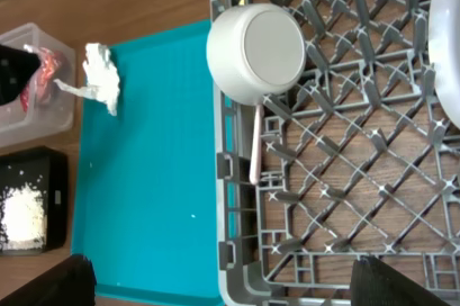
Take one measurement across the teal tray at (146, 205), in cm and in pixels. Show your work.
Physical size ≈ 41.6 cm
Edges: (136, 39), (149, 302)
Size in the image = √((149 − 136)² + (302 − 39)²) = 263 px
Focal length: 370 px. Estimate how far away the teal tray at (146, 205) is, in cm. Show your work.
Depth = focal length × physical size / size in the image = 370 × 41.6 / 263 = 58.5 cm
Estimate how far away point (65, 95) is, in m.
0.660
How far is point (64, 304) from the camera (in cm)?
7.8
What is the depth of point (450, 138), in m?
0.375
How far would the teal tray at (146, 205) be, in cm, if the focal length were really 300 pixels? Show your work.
Depth = focal length × physical size / size in the image = 300 × 41.6 / 263 = 47.5 cm
